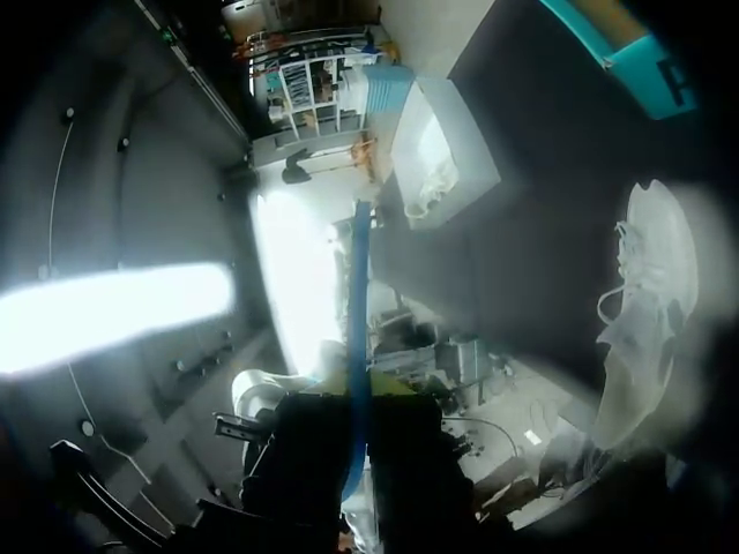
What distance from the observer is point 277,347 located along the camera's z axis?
4576mm

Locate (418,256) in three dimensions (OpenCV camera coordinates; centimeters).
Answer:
(25.6, -10.6, 107.9)

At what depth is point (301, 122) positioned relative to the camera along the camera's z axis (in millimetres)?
3868

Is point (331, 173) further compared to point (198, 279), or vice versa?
point (331, 173)

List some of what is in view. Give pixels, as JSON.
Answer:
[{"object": "insole", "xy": [359, 300]}]

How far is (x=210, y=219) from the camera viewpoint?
11.726ft

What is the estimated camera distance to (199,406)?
2.19 metres

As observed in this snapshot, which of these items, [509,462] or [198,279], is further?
[198,279]

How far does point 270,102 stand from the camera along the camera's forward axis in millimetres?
3069

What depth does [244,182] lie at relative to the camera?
14.701 feet

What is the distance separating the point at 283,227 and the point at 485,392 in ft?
14.21

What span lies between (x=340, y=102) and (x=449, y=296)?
2.38 m

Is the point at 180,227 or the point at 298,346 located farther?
the point at 298,346

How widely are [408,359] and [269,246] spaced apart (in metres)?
3.54

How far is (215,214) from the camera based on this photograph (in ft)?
12.19

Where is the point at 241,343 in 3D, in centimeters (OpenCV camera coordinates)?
(-213.5, 112.6, 388.1)

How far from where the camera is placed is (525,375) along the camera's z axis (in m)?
1.37

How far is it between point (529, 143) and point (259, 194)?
199.83 inches
